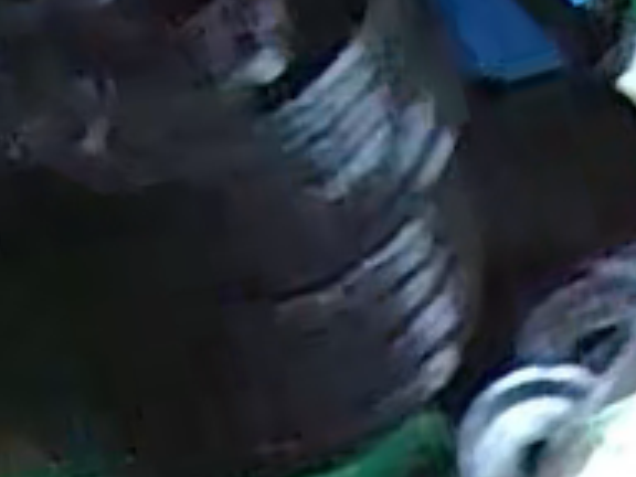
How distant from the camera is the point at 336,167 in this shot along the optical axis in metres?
0.554

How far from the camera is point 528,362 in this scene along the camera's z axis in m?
0.639

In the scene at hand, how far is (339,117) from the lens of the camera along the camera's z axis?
0.541 meters

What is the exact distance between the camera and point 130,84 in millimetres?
566

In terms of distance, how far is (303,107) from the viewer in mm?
536
